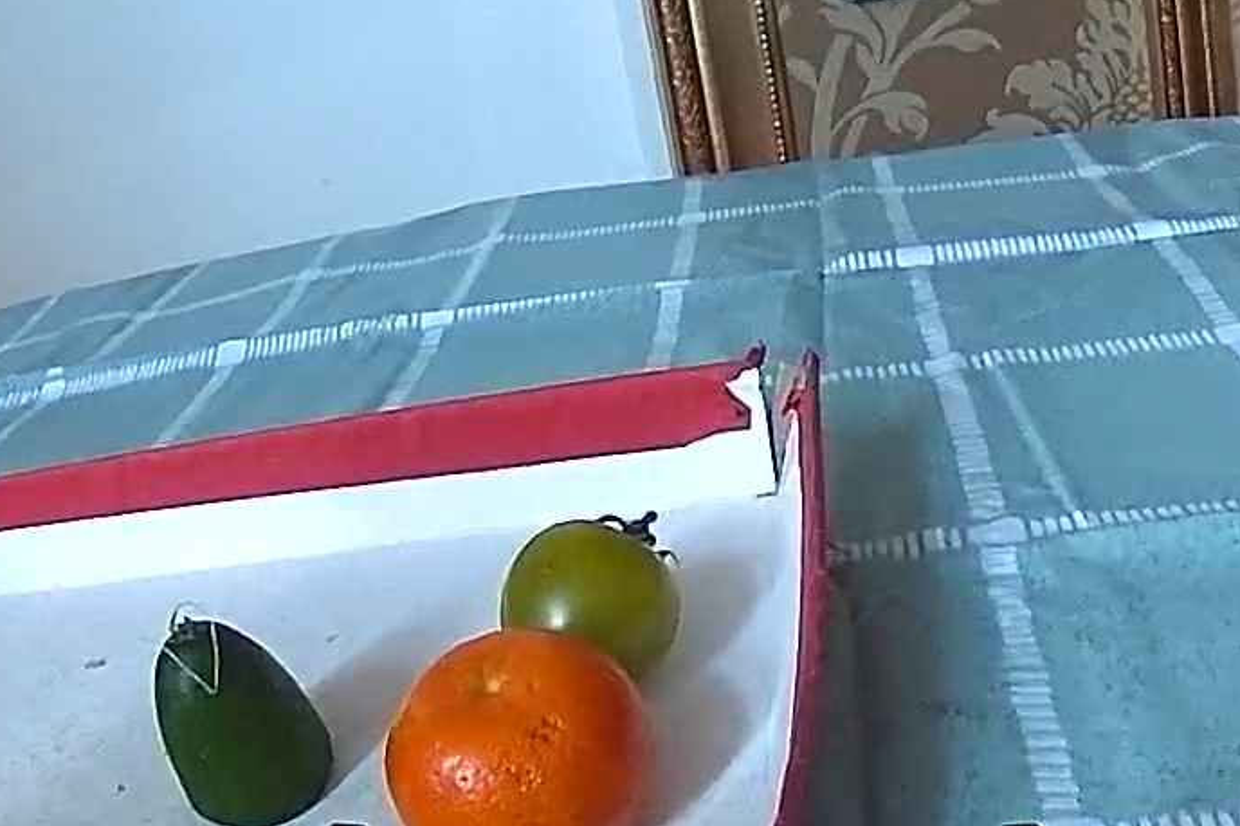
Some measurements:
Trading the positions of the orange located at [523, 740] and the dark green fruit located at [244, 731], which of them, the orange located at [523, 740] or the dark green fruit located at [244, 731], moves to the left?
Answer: the orange
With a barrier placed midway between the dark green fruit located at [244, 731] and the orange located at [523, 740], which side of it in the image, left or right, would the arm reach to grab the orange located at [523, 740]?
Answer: right
